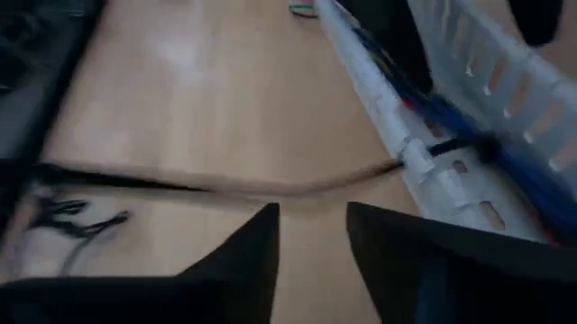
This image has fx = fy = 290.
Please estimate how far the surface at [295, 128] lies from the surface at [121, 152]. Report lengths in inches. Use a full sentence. The segment joining the surface at [295, 128] and the surface at [121, 152] has a length of 6 in.
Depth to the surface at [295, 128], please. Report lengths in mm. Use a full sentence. The camera is separated from the surface at [295, 128] by 187 mm.
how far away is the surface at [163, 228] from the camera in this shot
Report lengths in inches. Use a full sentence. The distance from the camera to the surface at [163, 228] is 7 in.
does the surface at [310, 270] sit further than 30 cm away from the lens no
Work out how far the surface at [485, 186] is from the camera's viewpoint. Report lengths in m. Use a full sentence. From where the picture was taken, the surface at [485, 186] is about 0.13 m away.
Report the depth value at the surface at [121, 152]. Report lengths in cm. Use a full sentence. The surface at [121, 152] appears at a camera distance of 25 cm.
